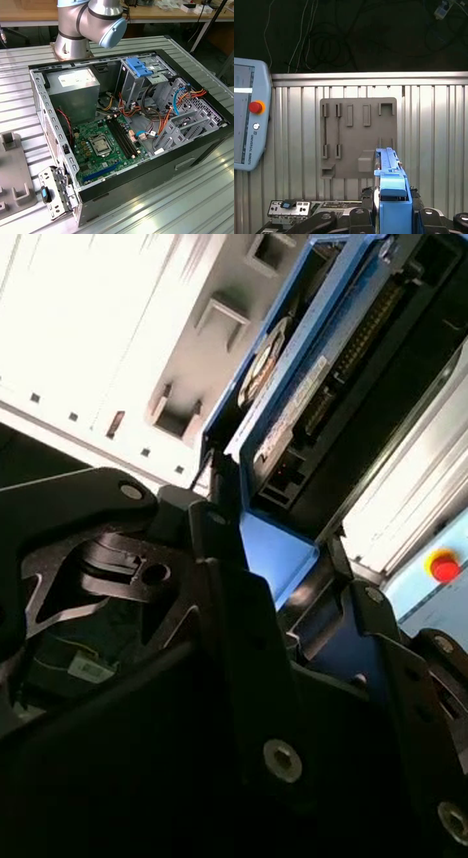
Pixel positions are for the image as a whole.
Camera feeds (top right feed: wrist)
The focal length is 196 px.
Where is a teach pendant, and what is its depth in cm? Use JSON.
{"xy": [239, 119], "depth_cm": 51.5}
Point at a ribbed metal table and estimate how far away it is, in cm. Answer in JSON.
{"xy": [463, 148], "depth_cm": 52.3}
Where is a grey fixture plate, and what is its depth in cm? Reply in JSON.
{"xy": [357, 139], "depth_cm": 52.5}
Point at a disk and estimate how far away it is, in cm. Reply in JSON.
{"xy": [376, 205], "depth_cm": 13.1}
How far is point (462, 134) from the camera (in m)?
0.523
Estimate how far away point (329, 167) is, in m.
0.496
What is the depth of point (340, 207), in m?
0.494
